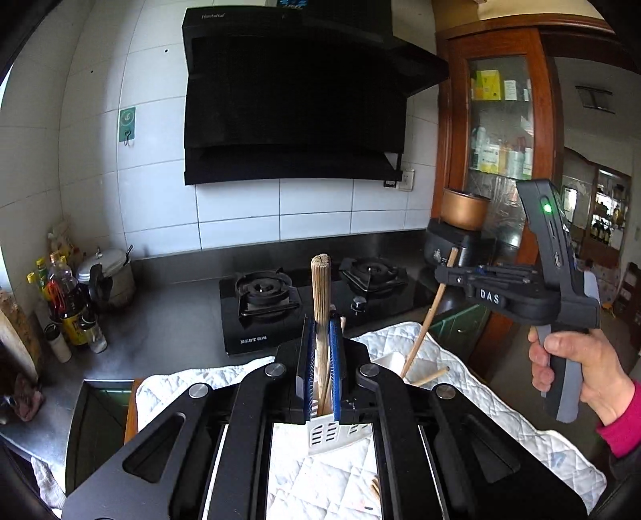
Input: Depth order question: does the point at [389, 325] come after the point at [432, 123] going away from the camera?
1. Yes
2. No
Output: 2.
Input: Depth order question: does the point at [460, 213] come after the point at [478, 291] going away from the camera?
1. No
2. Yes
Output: 2.
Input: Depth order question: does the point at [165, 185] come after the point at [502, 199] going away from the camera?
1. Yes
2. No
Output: 2.
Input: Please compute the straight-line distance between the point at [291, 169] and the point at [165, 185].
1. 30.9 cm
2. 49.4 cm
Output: 2.
